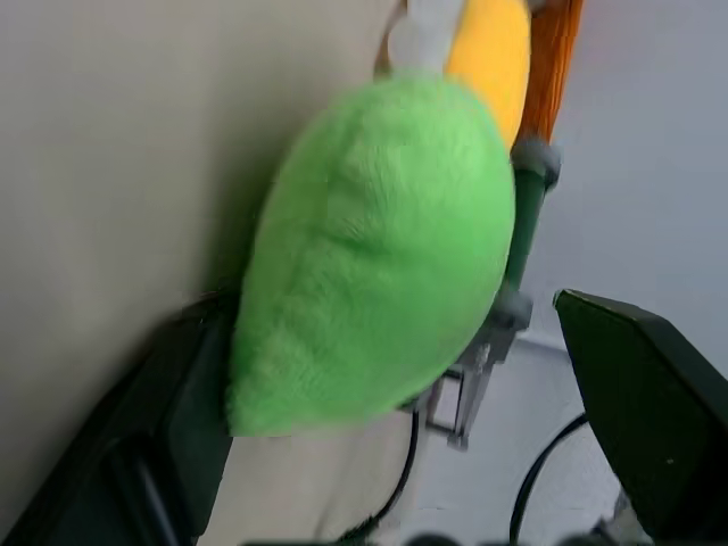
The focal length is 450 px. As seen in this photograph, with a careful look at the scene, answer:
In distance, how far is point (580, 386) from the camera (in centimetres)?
9.3

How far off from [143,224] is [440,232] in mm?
47

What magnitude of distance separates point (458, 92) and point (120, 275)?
62 millimetres

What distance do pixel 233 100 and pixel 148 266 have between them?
0.115 ft

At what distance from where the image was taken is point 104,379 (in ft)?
0.23

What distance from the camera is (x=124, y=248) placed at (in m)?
0.07

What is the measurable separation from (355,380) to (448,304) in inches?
0.83

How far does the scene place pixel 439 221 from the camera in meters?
0.07

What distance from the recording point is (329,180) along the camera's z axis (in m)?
0.07

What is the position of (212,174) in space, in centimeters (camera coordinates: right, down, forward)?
(-2.8, -1.9, 8.3)

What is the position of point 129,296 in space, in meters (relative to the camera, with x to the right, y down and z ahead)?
(-0.037, 0.003, 0.071)

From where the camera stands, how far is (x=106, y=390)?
0.07 m

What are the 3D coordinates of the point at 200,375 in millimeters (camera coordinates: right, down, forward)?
(-25, 15, 68)

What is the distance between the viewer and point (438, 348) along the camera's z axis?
0.08m

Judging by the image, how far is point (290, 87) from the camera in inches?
3.87

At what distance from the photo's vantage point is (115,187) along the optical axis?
2.57 inches

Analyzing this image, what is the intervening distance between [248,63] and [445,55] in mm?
94
